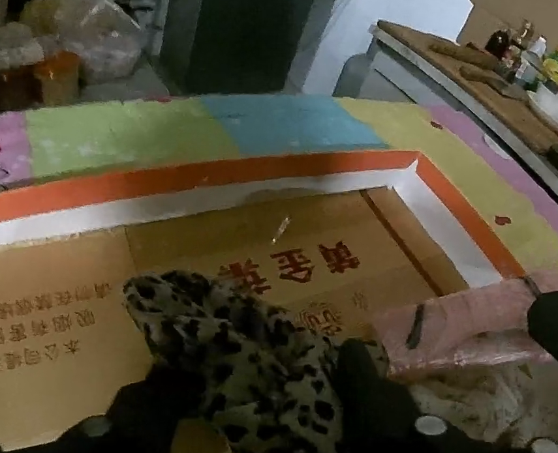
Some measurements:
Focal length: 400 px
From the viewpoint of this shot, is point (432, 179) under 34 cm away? yes
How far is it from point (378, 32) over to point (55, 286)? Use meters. ~1.088 m
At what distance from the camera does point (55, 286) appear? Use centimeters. ~14.5 cm
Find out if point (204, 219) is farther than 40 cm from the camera no
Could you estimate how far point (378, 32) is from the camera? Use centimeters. ~99.8 cm
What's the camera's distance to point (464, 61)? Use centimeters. ~100.7 cm
